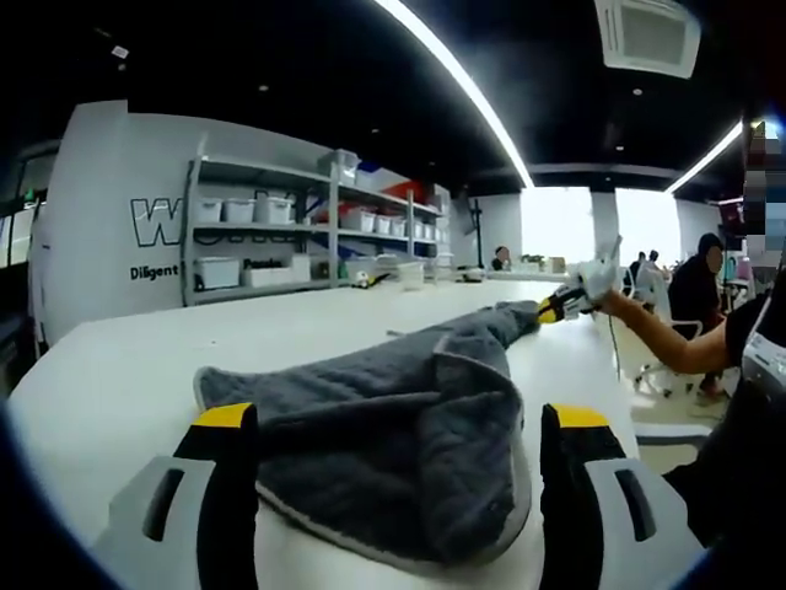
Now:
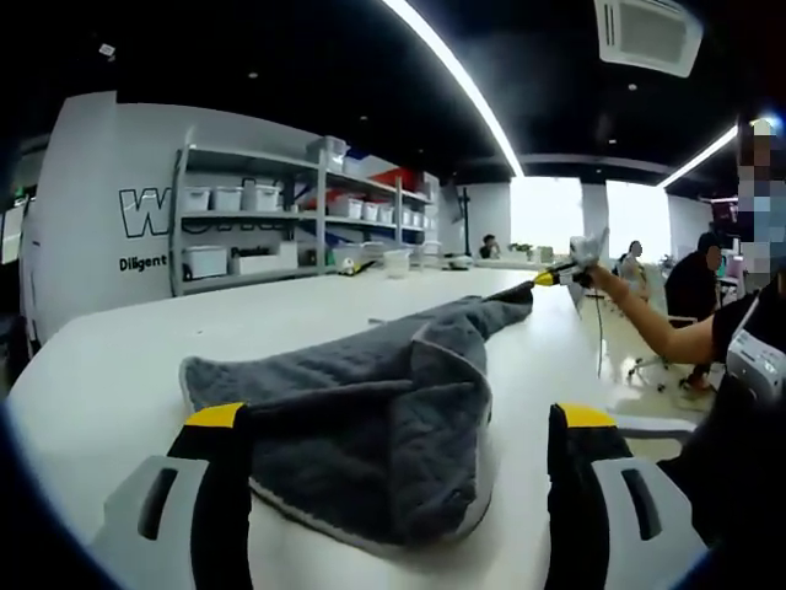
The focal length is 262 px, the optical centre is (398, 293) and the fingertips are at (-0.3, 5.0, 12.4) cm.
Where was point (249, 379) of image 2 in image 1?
[267, 391]
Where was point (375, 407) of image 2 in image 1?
[402, 420]
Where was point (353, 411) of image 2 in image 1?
[379, 425]
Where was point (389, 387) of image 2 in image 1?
[416, 400]
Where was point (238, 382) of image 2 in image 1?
[256, 394]
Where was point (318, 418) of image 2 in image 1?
[343, 432]
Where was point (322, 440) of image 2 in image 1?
[348, 456]
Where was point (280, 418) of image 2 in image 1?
[303, 432]
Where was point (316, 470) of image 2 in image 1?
[343, 486]
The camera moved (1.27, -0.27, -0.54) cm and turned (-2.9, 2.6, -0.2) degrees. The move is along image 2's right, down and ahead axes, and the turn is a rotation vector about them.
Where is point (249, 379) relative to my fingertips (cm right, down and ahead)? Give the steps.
Same point in image 1: (267, 391)
Lens distortion: too large to triangulate
Depth by eye: about 22.2 cm
Right of the camera: about -15.0 cm
Down from the camera: about 8.6 cm
From the fingertips = (right, down, depth) - fingertips = (-15.0, 8.6, 22.2) - (-0.3, 5.0, 12.4) = (-14.7, 3.6, 9.8) cm
Between the fingers? no
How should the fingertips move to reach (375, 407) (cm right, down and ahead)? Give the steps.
Same point in image 1: (402, 420)
Lens distortion: too large to triangulate
Depth by eye: about 18.7 cm
Right of the camera: about -1.8 cm
Down from the camera: about 8.7 cm
From the fingertips = (right, down, depth) - fingertips = (-1.8, 8.7, 18.7) - (-0.3, 5.0, 12.4) = (-1.5, 3.7, 6.3) cm
Between the fingers? no
